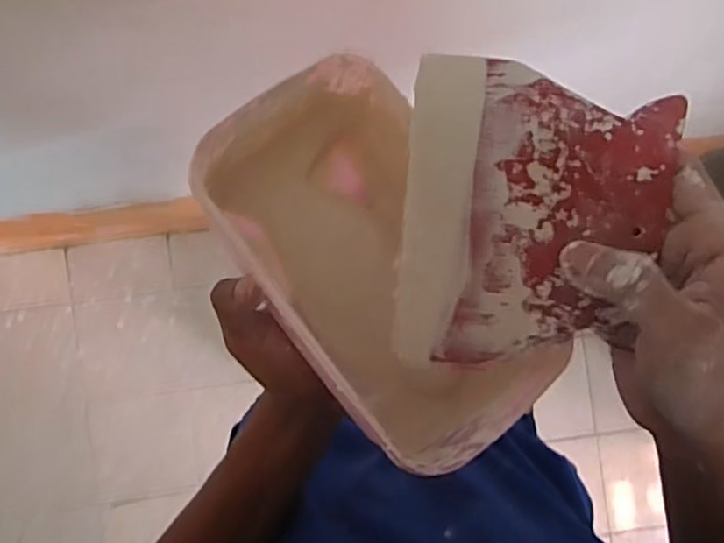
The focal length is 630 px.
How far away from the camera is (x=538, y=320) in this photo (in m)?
0.272

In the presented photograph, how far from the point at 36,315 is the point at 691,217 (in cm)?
188.3

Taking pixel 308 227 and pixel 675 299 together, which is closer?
pixel 675 299

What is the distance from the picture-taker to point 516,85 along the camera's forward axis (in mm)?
246

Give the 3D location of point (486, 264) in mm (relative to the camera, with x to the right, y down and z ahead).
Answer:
(52, -3, 265)

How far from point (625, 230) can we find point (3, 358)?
1938 mm

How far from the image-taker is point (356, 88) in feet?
1.065

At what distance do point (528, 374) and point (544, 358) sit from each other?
1.1 cm

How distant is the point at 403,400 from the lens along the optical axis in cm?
34.0

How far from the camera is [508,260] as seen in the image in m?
0.265

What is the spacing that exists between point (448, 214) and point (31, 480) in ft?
6.369

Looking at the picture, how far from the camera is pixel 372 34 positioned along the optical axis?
0.485 m

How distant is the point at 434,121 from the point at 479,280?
6.8 cm

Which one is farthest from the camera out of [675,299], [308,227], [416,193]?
[308,227]

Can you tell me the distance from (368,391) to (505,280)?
0.366 feet

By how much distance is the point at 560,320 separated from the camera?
273mm

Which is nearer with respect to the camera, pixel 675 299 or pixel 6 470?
pixel 675 299

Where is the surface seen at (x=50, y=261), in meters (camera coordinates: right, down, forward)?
(-0.878, -0.028, 1.789)

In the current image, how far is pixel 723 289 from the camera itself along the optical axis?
0.789 feet

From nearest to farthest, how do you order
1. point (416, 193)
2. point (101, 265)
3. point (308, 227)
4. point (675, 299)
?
1. point (675, 299)
2. point (416, 193)
3. point (308, 227)
4. point (101, 265)

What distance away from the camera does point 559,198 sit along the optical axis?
0.259 m

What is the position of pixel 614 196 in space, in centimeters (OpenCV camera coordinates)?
(10.4, -3.1, 26.1)

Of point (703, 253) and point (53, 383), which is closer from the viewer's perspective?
point (703, 253)
